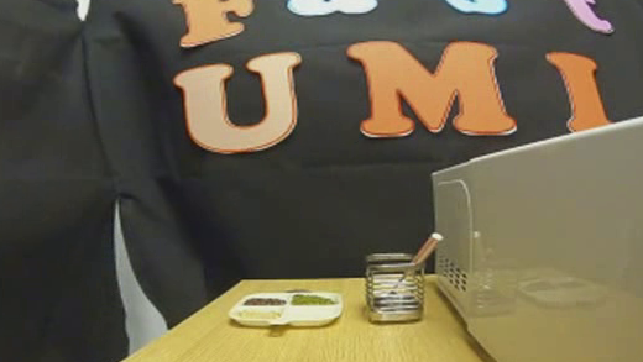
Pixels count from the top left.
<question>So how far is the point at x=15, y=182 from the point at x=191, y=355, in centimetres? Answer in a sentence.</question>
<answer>The segment joining the point at x=15, y=182 and the point at x=191, y=355 has a length of 60.5cm.</answer>
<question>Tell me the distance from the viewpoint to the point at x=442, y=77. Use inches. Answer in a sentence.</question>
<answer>From where the picture was taken, the point at x=442, y=77 is about 36.0in away.</answer>
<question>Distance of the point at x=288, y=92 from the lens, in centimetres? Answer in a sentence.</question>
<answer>The point at x=288, y=92 appears at a camera distance of 94.0cm.</answer>
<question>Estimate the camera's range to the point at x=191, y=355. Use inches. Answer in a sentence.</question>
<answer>The point at x=191, y=355 sits 15.7in from the camera.</answer>
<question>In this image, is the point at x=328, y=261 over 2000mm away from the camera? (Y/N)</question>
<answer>N.</answer>
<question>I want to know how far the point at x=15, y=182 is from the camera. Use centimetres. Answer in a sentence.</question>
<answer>The distance between the lens and the point at x=15, y=182 is 65.2cm.</answer>
